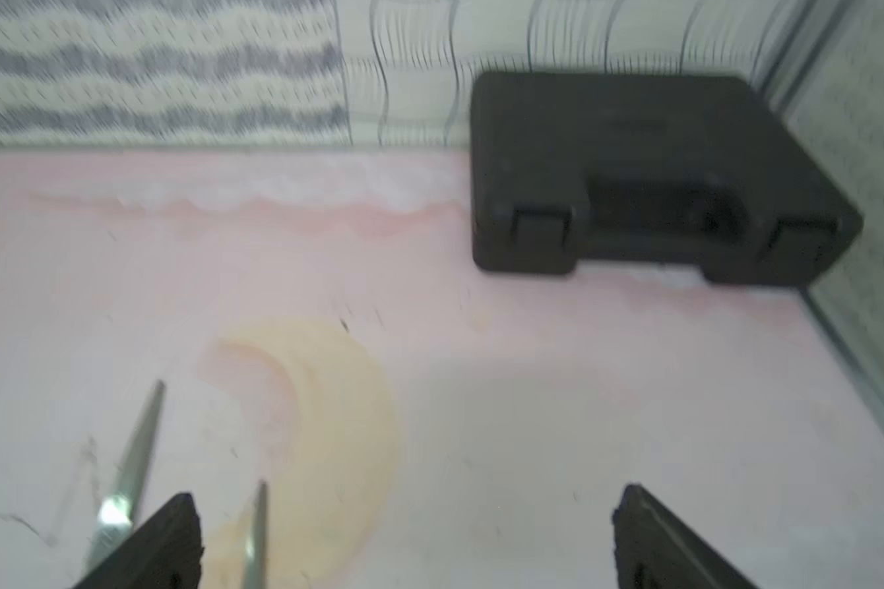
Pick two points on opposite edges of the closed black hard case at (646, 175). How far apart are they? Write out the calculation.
True span ≈ 23.0 cm
Opposite edges: (470, 166), (837, 186)
Apparent span = √((837 - 470)² + (186 - 166)²) = 368 px
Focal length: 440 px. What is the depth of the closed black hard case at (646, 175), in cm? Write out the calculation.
Depth = focal length × true span / apparent span = 440 × 23.0 / 368 = 27.5 cm
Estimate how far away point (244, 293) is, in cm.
30.9
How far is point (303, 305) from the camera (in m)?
0.30
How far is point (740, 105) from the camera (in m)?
0.33
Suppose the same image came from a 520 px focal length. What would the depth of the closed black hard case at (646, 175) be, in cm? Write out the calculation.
Depth = focal length × true span / apparent span = 520 × 23.0 / 368 = 32.5 cm
